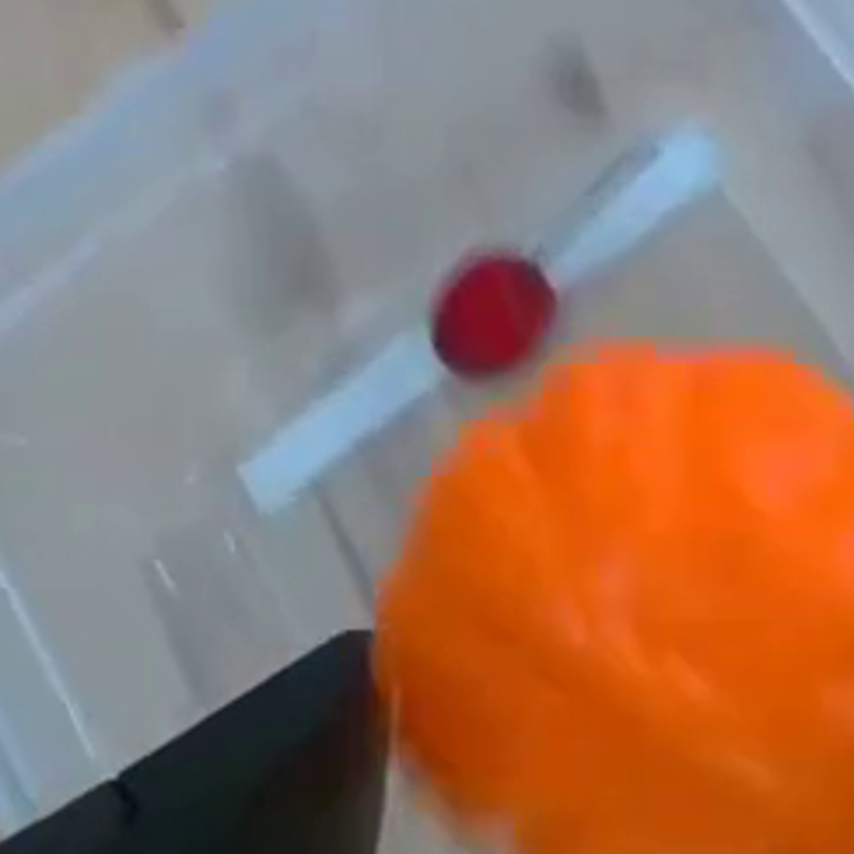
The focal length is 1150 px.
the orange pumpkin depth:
9 centimetres
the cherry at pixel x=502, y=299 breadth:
2 centimetres
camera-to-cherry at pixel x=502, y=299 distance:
21 centimetres
